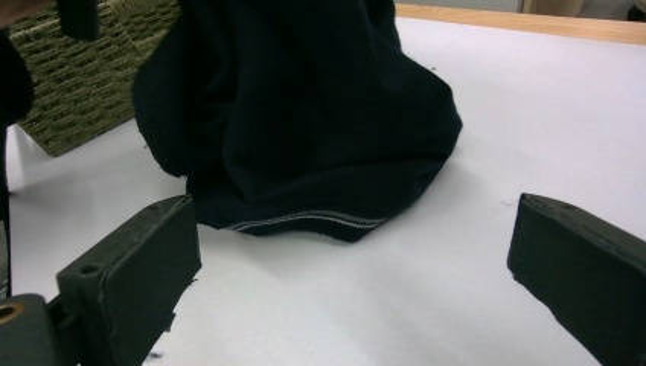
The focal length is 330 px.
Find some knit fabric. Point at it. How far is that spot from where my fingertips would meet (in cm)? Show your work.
Where the fingertips would meet: at (348, 202), depth ≈ 11.2 cm
Knit fabric: at (303, 124), depth ≈ 20.0 cm
Forward = object depth − fingertip depth = 20.0 − 11.2 = 8.8 cm
Right of the fingertips ≈ -2.0 cm
Down from the fingertips ≈ -4.2 cm
Total distance = √(forward² + right² + down²) = √(8.8² + (-2.0)² + (-4.2)²) = 10.0 cm
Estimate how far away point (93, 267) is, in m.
0.062
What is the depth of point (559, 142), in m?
0.226
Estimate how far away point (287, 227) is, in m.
0.223
